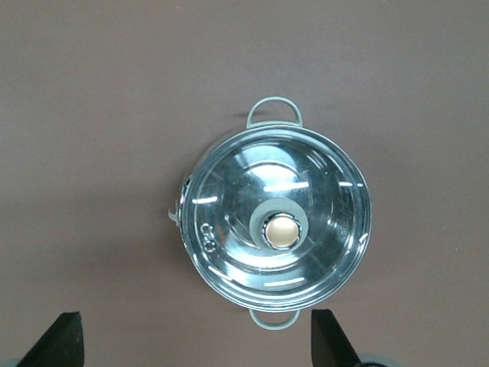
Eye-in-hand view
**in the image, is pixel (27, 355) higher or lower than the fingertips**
Pixel (27, 355) is lower in the image.

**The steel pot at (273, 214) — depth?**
Maybe 45.0 cm.

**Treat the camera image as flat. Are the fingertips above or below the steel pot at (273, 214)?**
In the camera image, the fingertips are below the steel pot at (273, 214).

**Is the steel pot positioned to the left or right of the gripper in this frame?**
Right, no doubt.

